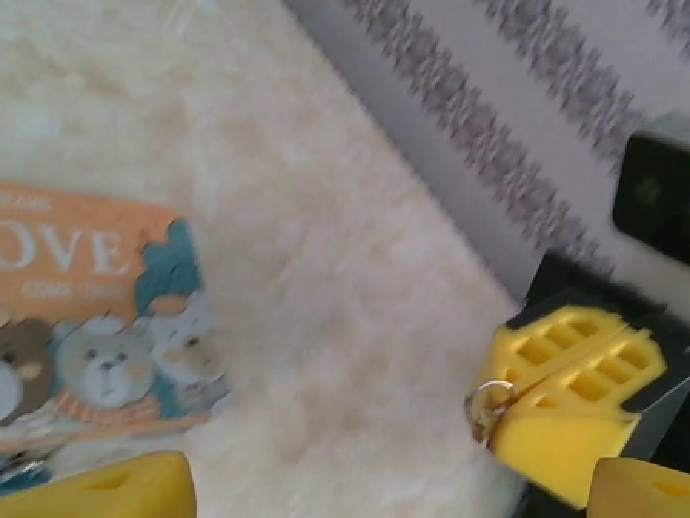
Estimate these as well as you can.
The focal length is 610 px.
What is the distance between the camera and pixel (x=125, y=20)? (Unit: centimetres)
55.1 cm

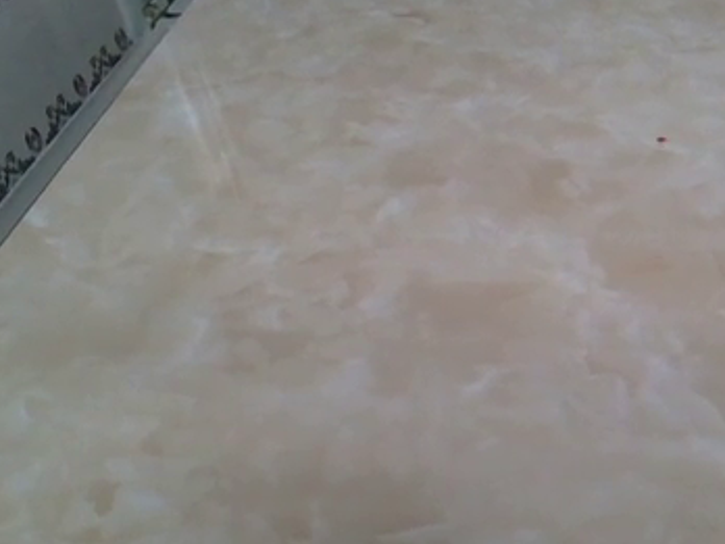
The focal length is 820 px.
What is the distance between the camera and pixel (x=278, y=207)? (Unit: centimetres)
38.5 cm

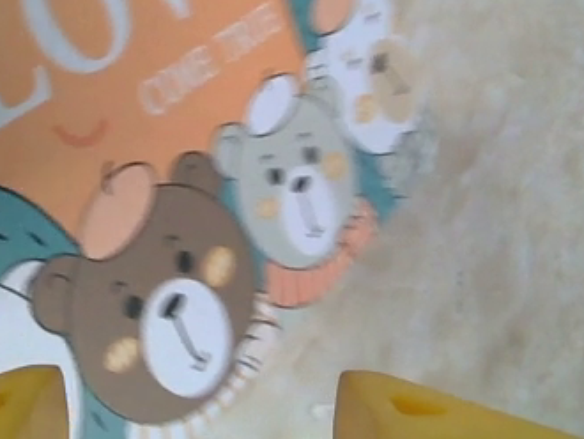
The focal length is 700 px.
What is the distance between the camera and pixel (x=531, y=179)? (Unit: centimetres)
43.9 cm

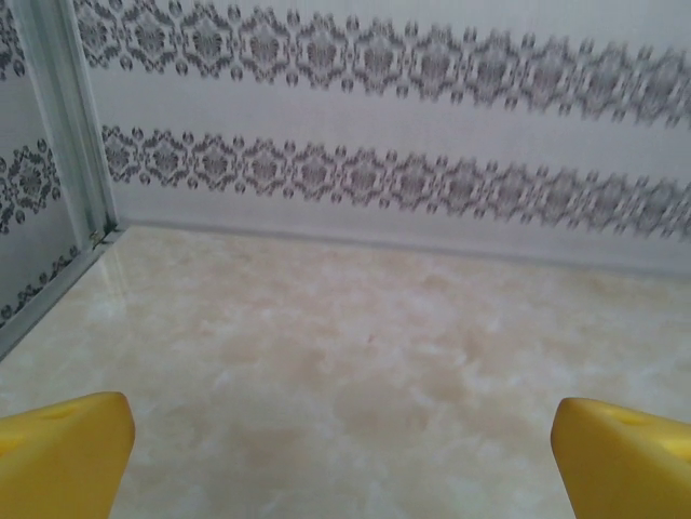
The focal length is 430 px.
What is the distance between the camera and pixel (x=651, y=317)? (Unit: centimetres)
44.6 cm

